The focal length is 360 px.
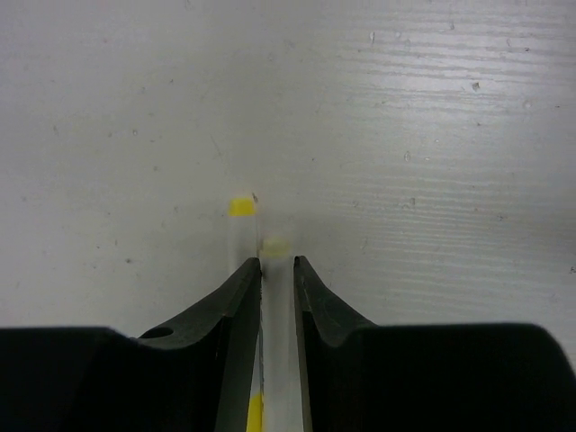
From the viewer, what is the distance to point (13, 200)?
0.609 feet

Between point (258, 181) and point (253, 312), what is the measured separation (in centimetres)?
6.9

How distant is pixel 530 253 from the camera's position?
0.467 feet

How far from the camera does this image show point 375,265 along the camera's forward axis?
0.15m

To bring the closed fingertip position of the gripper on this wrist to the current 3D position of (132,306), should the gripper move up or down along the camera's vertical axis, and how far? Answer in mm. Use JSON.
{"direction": "down", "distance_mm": 25}

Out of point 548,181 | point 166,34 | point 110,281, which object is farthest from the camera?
point 110,281

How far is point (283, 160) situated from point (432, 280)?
0.268ft

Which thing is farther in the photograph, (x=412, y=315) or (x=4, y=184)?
(x=4, y=184)

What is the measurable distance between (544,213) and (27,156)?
24.1cm

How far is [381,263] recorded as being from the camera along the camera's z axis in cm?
15.4

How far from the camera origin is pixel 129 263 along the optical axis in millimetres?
177

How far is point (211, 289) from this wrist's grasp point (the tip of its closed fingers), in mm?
41

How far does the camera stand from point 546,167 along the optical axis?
0.451 feet

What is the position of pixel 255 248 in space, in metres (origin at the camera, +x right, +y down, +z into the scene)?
(-0.016, 0.014, 0.163)

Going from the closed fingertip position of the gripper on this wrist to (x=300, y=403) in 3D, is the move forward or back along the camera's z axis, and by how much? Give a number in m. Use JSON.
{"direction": "forward", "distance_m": 0.020}

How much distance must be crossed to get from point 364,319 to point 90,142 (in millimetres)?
157

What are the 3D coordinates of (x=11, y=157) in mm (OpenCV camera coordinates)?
(-145, -32, 183)

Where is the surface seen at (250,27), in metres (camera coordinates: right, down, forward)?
(-0.017, -0.082, 0.152)

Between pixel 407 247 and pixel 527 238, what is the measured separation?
0.05 m

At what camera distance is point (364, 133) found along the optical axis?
0.15 m

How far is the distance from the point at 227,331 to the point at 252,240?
88mm

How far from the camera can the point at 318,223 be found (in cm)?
15.7

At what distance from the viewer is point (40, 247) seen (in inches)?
7.33

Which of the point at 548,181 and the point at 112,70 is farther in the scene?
the point at 112,70

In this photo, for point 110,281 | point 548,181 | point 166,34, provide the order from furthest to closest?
1. point 110,281
2. point 166,34
3. point 548,181

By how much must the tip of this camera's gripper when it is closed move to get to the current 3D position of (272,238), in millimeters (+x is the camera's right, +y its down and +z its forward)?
(-3, -10, 12)

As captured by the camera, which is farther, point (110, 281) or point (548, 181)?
point (110, 281)
